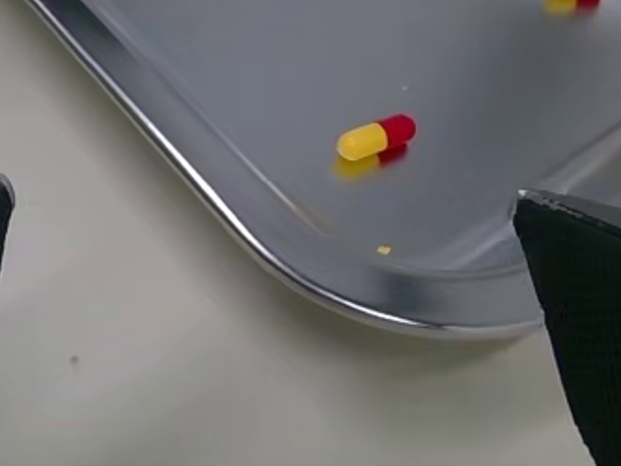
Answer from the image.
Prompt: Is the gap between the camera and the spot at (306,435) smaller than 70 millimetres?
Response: no

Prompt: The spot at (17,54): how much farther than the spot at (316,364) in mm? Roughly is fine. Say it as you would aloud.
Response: forty-four millimetres

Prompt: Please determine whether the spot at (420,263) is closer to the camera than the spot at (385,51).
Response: yes

